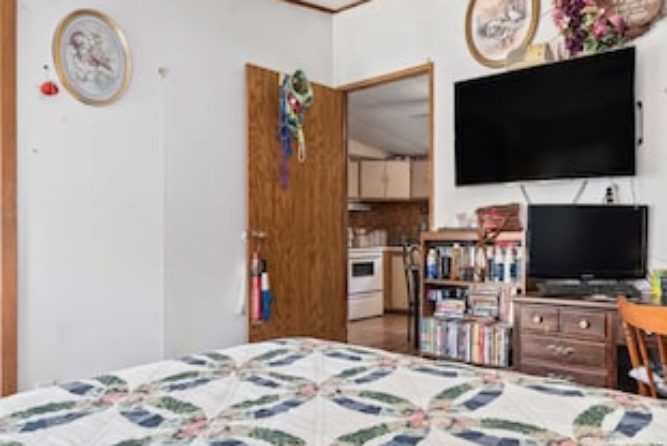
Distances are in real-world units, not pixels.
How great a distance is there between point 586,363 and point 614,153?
1041mm

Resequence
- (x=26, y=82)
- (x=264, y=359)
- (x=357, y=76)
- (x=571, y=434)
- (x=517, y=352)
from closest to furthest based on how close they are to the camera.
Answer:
(x=571, y=434) → (x=264, y=359) → (x=517, y=352) → (x=26, y=82) → (x=357, y=76)

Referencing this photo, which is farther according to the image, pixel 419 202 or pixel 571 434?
pixel 419 202

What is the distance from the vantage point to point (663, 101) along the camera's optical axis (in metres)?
2.55

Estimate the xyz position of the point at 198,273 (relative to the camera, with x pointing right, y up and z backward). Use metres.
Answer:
(-0.79, -0.32, -3.65)

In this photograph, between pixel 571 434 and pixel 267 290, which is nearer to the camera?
pixel 571 434

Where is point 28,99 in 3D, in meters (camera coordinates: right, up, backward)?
(-1.51, 0.62, -3.17)

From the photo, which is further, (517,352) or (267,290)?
(267,290)

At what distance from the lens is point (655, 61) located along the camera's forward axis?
2588mm

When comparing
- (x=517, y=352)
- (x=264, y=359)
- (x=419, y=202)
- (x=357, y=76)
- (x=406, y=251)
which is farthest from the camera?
(x=419, y=202)

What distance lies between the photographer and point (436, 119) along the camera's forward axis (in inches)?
141

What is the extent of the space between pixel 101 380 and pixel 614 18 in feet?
8.82

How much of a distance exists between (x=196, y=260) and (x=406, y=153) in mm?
4323

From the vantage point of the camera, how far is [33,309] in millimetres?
3143

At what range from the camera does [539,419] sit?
3.74ft

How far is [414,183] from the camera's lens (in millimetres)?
7054

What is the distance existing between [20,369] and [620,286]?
118 inches

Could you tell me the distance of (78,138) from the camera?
3.31 m

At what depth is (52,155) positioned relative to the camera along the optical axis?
3235mm

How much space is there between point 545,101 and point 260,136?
1.82 meters

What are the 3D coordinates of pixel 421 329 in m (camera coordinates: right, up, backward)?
(0.53, -0.62, -3.23)

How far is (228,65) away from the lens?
12.6ft

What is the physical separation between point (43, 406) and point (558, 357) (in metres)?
2.01
